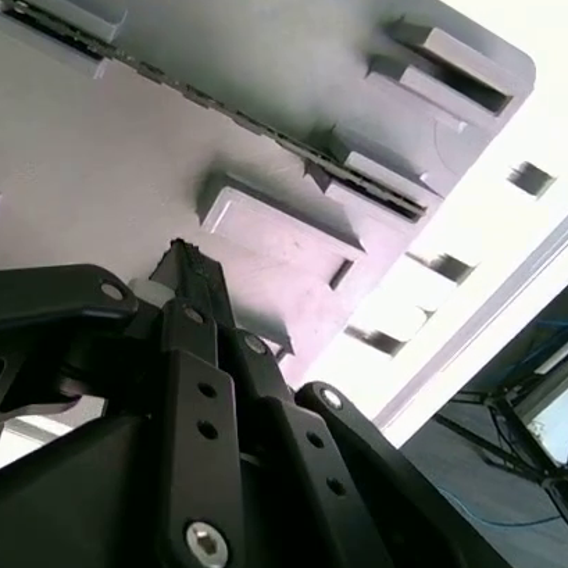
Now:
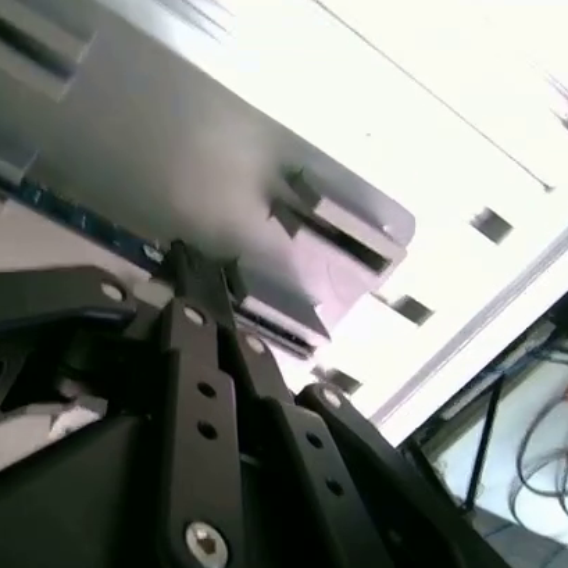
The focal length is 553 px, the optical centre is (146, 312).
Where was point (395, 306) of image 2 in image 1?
[512, 176]
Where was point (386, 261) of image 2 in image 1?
[506, 99]
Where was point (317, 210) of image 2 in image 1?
[424, 43]
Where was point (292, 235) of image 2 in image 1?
[397, 76]
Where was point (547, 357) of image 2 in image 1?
out of view
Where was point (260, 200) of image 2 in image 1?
[357, 58]
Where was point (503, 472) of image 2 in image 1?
out of view
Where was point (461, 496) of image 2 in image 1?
[561, 458]
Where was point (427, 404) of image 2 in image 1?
[544, 290]
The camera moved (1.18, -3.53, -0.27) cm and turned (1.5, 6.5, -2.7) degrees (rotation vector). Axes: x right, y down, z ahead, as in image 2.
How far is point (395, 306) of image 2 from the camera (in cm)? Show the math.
Match in image 1: (512, 176)
Lens distortion: small
Without the rotation = (512, 176) rotated by (-1.5, -6.5, 2.7) degrees = (431, 214)
Parallax in y = 214 - 306 = -92 px
Pixels from centre = 214 - 312 = -98 px
Depth = (focal length * move down - pixels from centre * move ahead) / parallax = (553 * (-3.53) - (-98) * (-0.27)) / (-92) = (-1952.09 - 26.46) / (-92) = -1978.55 / (-92) = 21.5 cm
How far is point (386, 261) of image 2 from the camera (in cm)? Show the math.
Match in image 1: (506, 99)
Lens distortion: small
Without the rotation = (506, 99) rotated by (-1.5, -6.5, 2.7) degrees = (428, 143)
Parallax in y = 143 - 261 = -118 px
Pixels from centre = 143 - 312 = -169 px
Depth = (focal length * move down - pixels from centre * move ahead) / parallax = (553 * (-3.53) - (-169) * (-0.27)) / (-118) = (-1952.09 - 45.63) / (-118) = -1997.72 / (-118) = 16.9 cm
